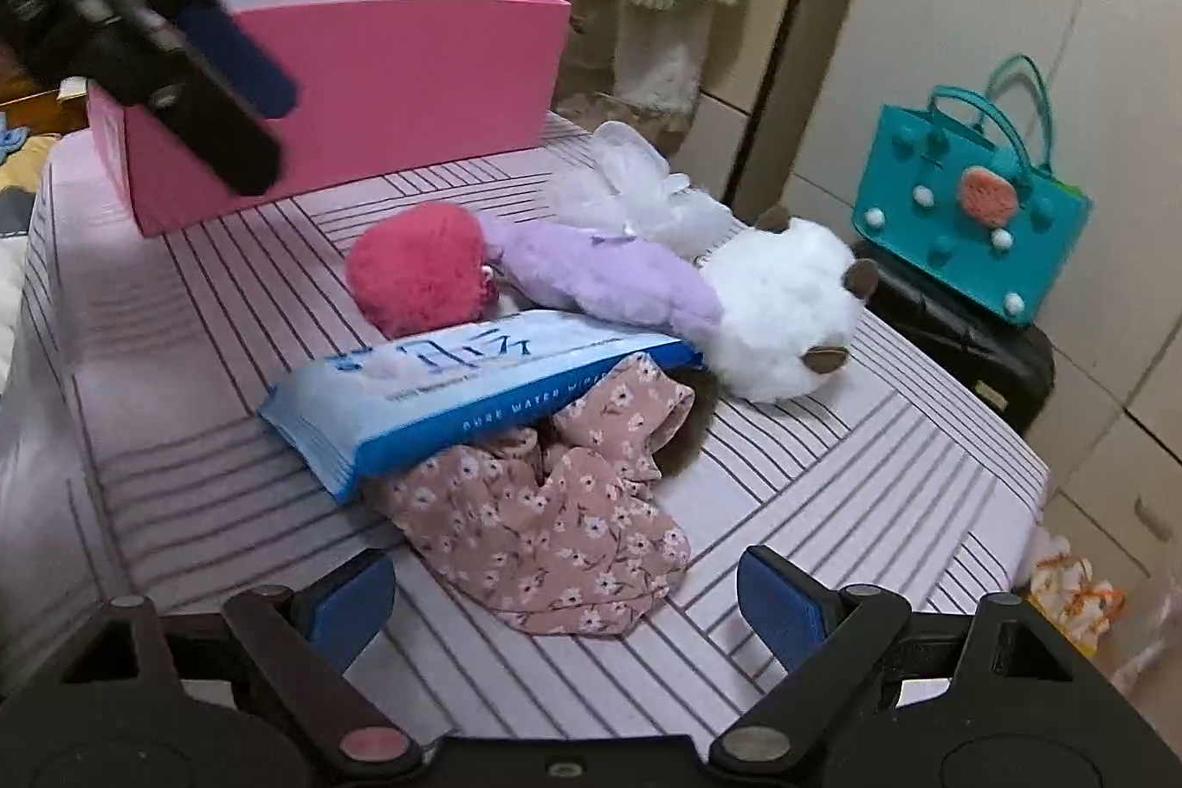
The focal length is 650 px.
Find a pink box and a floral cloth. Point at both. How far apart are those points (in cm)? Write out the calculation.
Pink box: at (416, 65), depth ≈ 32.2 cm
Floral cloth: at (556, 538), depth ≈ 16.5 cm
Difference across the image ≈ 24.4 cm
Depth difference = 32.2 - 16.5 = 15.7 cm
Total distance = √(difference across the image² + depth difference²) = √(24.4² + 15.7²) = 29.0 cm
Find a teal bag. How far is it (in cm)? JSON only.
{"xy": [931, 166], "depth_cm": 70.6}
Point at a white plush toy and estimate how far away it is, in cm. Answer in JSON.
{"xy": [791, 287], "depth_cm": 23.4}
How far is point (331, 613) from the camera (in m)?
0.105
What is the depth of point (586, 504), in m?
0.170
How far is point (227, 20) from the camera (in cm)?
17.8
